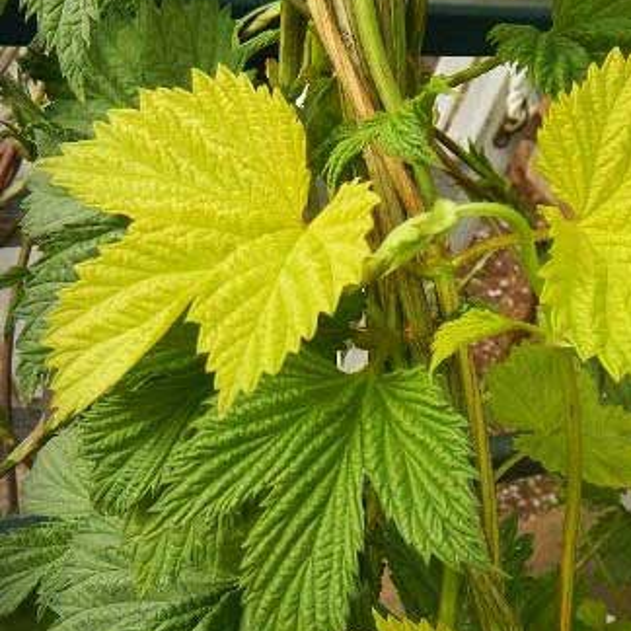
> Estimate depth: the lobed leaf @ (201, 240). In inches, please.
17.3 in
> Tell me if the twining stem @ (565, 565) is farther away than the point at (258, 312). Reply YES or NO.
YES
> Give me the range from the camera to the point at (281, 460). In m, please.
0.466 m
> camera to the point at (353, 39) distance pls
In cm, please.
49.3 cm
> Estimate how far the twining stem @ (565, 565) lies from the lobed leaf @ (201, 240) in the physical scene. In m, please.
0.160 m
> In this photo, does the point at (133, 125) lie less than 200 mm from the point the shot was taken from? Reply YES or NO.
NO
